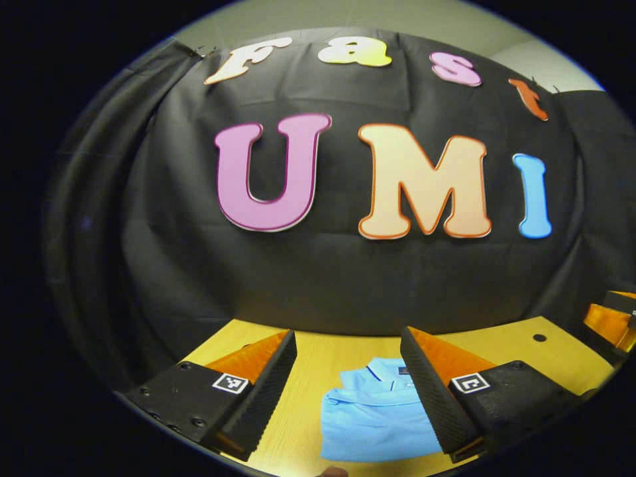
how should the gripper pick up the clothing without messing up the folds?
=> grip it gently and lift slowly
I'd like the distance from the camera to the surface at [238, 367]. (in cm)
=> Approx. 8.4 cm
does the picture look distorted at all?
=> yeah, it has a strong fisheye curve with dark corners around the edges.
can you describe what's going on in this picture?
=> a gripper with black and orange fingers is reaching over a wooden table where a piece of light blue clothing lies folded. behind it hangs a black cloth backdrop with big colorful letters on it. the view is round and curved, like it was shot through a fisheye lens.
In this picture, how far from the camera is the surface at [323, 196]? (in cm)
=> Approx. 44.1 cm
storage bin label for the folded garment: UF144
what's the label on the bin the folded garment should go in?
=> UF144
